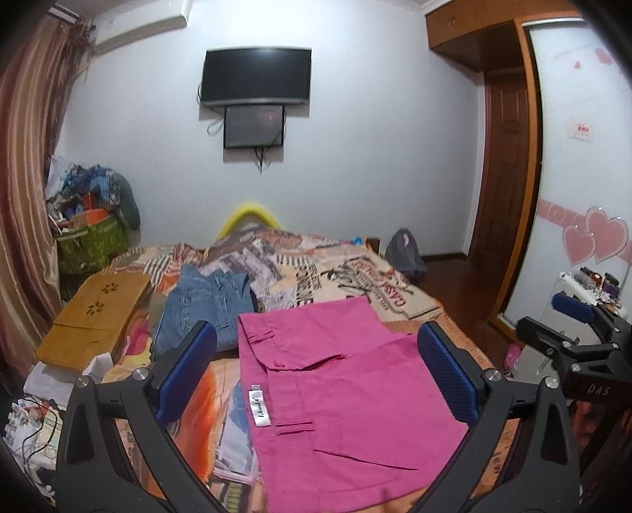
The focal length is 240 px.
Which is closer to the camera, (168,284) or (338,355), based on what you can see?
(338,355)

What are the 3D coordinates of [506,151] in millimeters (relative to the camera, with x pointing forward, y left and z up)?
(1524, -1684, 917)

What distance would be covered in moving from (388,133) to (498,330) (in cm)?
162.6

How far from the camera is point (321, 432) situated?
0.741ft

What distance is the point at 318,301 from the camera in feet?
1.84

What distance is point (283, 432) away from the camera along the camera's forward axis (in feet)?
0.73

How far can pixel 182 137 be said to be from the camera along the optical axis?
1.32m

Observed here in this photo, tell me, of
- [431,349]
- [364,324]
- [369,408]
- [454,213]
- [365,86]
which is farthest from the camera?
[454,213]

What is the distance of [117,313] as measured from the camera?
21.36 inches

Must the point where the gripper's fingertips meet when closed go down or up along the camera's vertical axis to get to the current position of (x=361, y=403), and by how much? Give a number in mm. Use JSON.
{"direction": "down", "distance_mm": 165}

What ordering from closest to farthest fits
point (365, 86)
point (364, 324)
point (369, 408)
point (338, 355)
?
1. point (369, 408)
2. point (338, 355)
3. point (364, 324)
4. point (365, 86)

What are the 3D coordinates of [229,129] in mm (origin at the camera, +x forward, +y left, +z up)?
(1331, 558, 798)

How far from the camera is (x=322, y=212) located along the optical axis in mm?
1777

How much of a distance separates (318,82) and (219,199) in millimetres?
1086

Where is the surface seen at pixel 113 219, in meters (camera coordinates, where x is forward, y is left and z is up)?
(1.231, 1.409, 0.243)

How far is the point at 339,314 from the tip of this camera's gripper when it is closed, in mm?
403

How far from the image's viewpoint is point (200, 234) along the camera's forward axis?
1.61m

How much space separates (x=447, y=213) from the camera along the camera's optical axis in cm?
204.7

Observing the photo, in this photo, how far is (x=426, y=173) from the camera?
6.047 feet

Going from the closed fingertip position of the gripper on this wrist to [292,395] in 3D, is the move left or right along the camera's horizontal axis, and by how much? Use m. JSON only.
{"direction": "left", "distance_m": 0.032}

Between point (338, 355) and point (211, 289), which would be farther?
point (211, 289)

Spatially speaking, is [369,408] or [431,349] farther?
[369,408]

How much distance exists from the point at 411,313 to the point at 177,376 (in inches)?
23.67

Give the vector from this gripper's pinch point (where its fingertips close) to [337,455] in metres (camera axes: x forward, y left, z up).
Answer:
(0.064, -0.022, -0.182)

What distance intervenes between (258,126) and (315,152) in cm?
44.0

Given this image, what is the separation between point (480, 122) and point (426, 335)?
103.57 inches

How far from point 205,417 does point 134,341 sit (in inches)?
11.80
